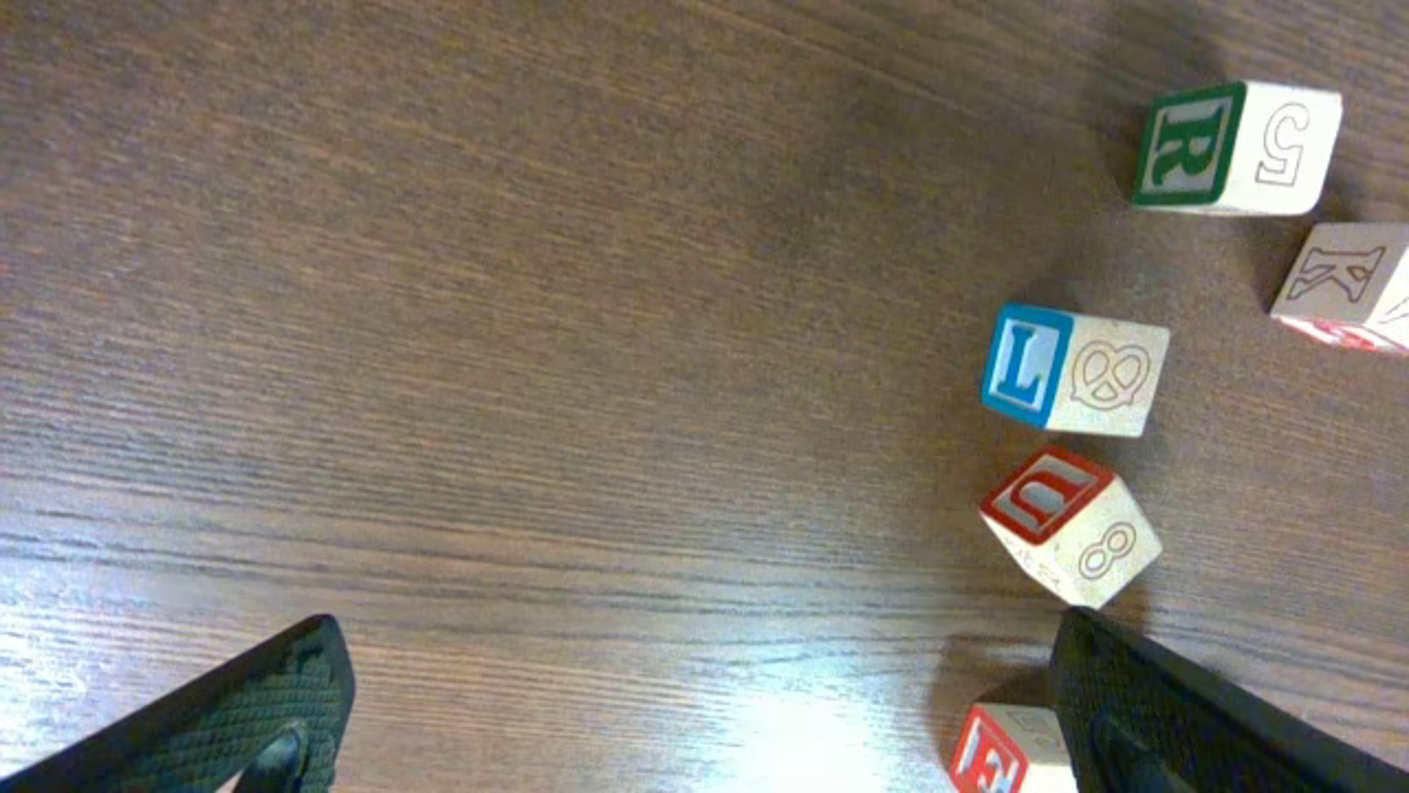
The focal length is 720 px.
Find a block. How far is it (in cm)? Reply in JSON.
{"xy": [1073, 362], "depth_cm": 18.0}
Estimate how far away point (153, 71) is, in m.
0.151
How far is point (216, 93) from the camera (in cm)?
15.4
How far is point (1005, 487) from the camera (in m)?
0.217
